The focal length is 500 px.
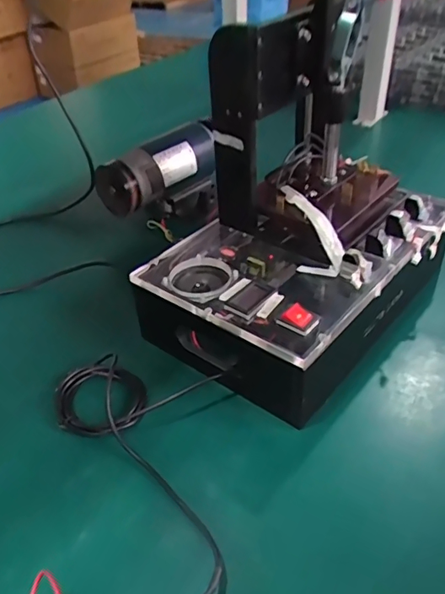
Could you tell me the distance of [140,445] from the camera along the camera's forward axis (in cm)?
45.4

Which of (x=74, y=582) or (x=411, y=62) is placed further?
(x=411, y=62)

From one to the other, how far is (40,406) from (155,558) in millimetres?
208

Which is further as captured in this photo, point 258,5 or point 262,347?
point 258,5

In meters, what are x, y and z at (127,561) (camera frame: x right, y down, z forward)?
(-0.073, 0.202, 0.374)

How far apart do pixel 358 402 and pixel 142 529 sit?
23.7 centimetres

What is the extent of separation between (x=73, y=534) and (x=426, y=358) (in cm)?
38.1

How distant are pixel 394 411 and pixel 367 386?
3.7 cm

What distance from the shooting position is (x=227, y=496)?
40.9 cm

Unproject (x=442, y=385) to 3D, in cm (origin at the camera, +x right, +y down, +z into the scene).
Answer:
(22.5, 9.0, 51.6)

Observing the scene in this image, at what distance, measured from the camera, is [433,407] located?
509 mm

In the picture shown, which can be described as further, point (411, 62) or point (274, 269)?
point (411, 62)

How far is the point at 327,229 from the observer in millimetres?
502

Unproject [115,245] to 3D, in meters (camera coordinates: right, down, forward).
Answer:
(-0.167, -0.079, 0.771)

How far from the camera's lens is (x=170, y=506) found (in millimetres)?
406

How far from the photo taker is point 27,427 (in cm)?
48.3

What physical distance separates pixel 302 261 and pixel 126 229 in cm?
32.6

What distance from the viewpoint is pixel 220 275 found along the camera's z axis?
1.751ft

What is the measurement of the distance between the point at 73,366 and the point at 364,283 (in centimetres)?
32.0

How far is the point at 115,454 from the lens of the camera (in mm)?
447

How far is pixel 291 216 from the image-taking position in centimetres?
53.3

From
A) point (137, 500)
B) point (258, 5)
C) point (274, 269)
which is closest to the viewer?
point (137, 500)

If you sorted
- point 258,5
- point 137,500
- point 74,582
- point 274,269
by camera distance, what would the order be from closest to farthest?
1. point 74,582
2. point 137,500
3. point 274,269
4. point 258,5
